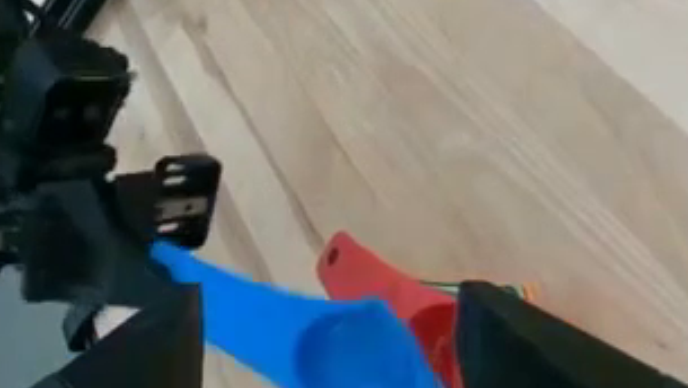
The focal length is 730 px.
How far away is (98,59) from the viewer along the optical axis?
1.132 feet

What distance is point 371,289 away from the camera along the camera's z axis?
362 mm

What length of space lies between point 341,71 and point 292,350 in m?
0.257

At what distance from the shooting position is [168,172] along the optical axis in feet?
1.264

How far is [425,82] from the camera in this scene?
1.469ft

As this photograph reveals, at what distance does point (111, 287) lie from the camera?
0.313m

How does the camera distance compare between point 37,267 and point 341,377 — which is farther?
point 37,267

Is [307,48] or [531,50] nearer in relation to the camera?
[531,50]

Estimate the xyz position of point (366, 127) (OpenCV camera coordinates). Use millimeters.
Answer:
(12, -42, 467)

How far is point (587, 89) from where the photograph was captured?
0.384 m

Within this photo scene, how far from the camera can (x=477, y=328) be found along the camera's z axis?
0.099 metres

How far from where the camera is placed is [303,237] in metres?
0.481

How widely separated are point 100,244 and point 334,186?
0.192 m

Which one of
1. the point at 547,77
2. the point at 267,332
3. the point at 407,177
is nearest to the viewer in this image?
the point at 267,332

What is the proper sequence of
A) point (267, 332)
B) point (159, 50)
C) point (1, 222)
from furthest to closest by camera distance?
point (159, 50)
point (1, 222)
point (267, 332)

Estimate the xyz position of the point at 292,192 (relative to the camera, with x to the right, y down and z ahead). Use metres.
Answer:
(-0.037, -0.001, 0.495)

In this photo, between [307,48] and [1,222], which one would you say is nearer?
[1,222]

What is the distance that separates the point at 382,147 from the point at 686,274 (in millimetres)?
184

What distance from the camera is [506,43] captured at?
41.9 cm

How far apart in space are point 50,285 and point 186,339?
0.263 meters

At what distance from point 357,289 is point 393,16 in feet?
0.638

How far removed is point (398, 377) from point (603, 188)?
0.151 metres

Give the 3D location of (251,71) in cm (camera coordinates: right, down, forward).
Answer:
(-7.2, -9.3, 54.8)
